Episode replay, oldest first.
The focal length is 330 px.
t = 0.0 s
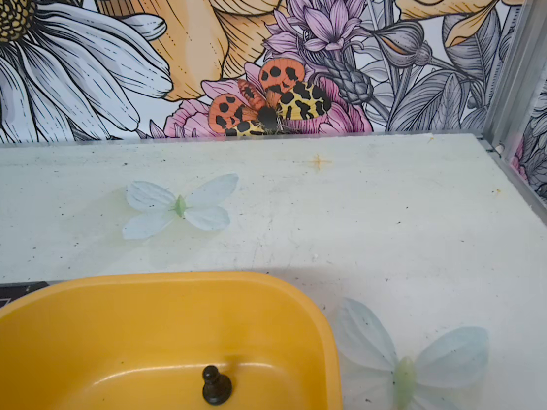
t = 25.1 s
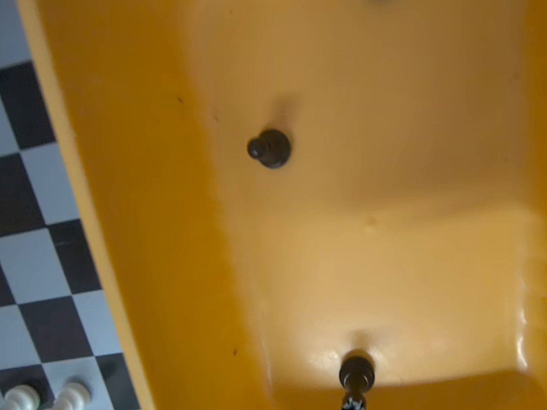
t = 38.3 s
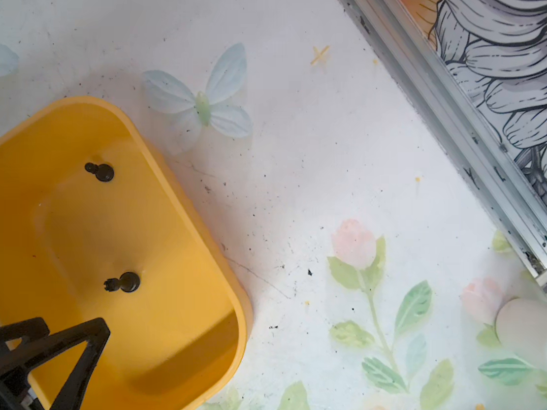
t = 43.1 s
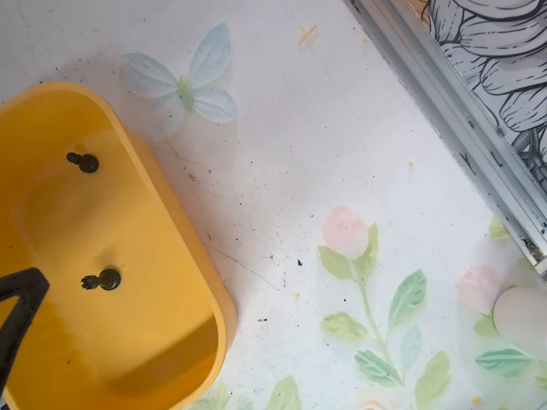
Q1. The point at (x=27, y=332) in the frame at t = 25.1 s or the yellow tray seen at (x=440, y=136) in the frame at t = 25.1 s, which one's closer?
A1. yellow tray seen at (x=440, y=136) in the frame at t = 25.1 s

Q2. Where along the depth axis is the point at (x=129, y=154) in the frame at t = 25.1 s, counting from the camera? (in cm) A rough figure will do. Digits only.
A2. 13

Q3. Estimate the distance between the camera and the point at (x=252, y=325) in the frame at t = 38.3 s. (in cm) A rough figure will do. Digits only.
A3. 32

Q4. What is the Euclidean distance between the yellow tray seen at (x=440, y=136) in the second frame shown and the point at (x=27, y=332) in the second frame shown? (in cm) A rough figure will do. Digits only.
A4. 22

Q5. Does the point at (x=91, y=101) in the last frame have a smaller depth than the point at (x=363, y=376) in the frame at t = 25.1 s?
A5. Nope.

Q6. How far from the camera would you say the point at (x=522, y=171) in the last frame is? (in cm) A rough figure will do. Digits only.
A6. 31

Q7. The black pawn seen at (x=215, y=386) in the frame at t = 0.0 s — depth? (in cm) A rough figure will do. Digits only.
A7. 18

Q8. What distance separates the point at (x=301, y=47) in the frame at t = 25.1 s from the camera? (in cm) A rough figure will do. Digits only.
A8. 15

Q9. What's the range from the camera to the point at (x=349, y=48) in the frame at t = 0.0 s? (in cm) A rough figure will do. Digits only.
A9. 40

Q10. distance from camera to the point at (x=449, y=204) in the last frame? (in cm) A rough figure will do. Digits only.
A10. 28

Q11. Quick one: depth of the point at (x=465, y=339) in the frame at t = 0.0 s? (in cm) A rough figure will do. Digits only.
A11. 19

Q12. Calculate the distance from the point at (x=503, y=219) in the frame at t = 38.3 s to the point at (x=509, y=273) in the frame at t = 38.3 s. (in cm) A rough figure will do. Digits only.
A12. 5

